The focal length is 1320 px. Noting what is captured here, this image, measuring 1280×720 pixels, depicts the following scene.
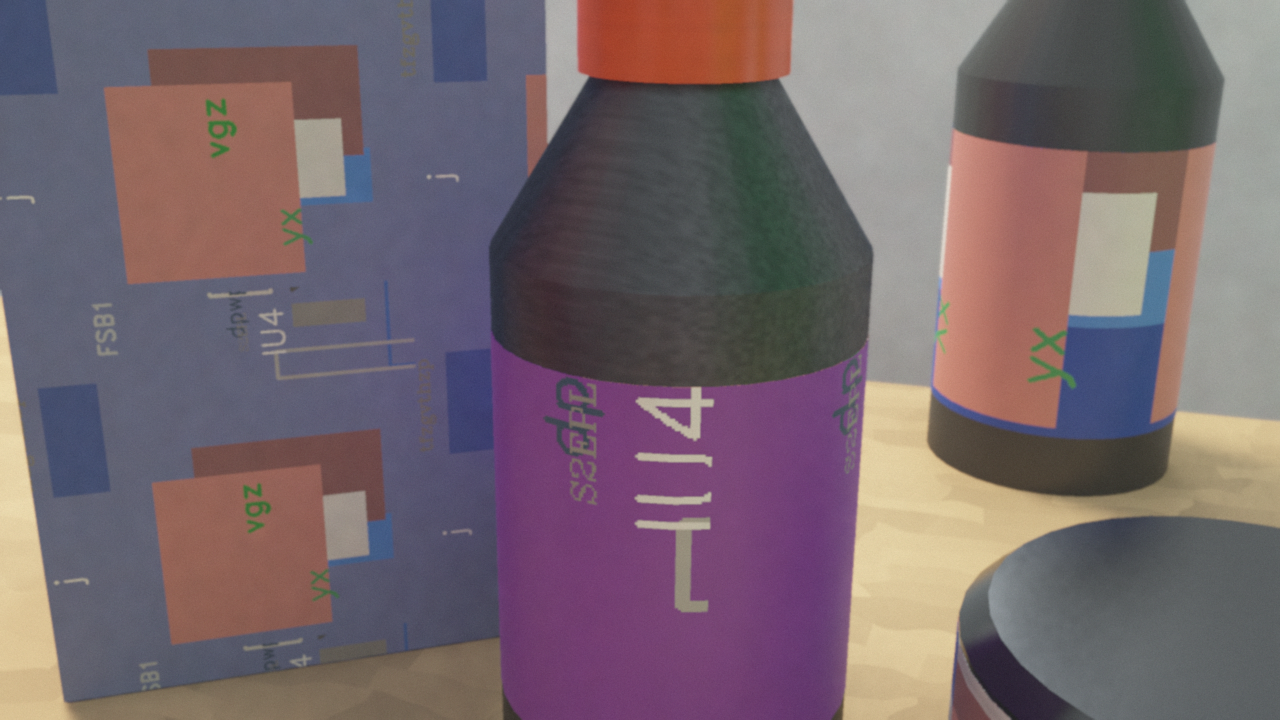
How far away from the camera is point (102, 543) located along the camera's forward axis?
0.734 ft

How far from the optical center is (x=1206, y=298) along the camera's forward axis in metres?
0.70

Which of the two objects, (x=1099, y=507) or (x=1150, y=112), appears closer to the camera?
(x=1150, y=112)

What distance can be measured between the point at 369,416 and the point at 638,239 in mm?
81

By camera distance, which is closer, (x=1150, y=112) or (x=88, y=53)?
(x=88, y=53)

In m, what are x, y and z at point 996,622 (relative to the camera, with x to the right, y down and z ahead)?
(0.052, 0.038, 0.191)

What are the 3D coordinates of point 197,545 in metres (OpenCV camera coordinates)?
(-0.077, 0.032, 0.229)

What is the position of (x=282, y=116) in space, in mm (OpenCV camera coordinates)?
(-57, -39, 211)

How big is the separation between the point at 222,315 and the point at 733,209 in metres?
0.10

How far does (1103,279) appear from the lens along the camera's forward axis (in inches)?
11.79

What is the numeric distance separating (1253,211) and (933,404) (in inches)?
16.69

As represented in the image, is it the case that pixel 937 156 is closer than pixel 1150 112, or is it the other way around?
pixel 1150 112

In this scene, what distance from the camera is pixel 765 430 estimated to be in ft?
0.58

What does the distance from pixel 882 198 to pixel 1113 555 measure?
53.4cm

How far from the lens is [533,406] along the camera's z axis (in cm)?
18.2

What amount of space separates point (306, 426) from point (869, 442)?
0.554 ft

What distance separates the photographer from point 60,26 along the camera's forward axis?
0.20m

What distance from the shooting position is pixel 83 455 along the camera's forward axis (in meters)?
0.22

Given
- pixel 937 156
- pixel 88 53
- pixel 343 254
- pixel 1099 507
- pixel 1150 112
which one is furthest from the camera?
pixel 937 156

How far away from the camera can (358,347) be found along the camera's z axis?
0.23 m

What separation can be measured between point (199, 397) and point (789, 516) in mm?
103

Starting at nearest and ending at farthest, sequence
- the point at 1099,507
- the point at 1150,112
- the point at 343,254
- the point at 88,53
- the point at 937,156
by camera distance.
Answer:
the point at 88,53
the point at 343,254
the point at 1150,112
the point at 1099,507
the point at 937,156

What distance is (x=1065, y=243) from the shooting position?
0.979ft
